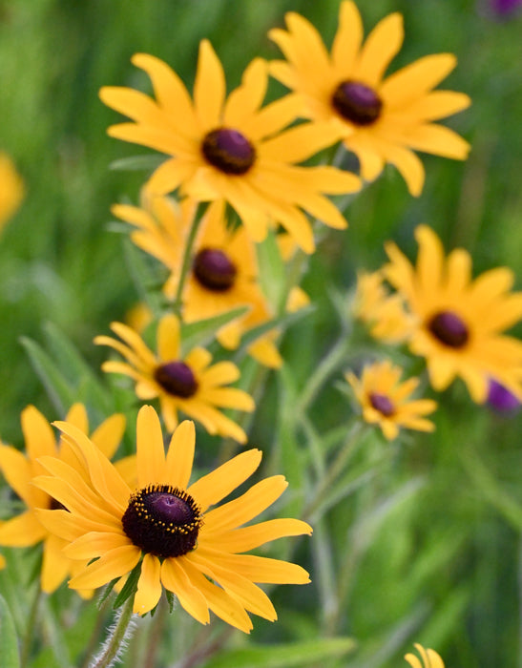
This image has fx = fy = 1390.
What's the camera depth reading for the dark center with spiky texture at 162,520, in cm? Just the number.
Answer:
33.0
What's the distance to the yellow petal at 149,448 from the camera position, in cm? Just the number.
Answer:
34.2
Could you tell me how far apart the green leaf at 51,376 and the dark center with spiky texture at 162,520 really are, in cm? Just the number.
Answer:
12.6
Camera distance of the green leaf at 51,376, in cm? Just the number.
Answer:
44.4
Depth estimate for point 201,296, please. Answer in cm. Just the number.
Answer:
51.0
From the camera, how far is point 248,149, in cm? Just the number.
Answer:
45.0
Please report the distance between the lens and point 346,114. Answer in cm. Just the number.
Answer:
47.7
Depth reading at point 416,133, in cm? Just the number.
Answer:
48.7
